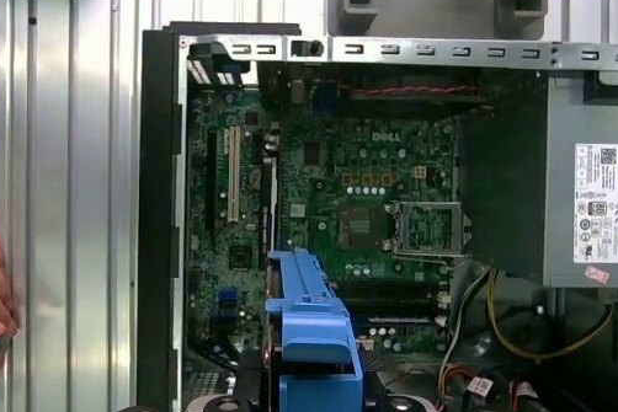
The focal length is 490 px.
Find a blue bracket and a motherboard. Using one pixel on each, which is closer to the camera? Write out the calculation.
Blue bracket: pixel (321, 400), depth ≈ 12.5 cm
Motherboard: pixel (357, 191), depth ≈ 44.7 cm
Compare the depths: 12.5 < 44.7
Closer to the camera: blue bracket
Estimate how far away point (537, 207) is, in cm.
32.4
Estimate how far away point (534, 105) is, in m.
0.33
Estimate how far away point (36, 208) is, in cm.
47.2
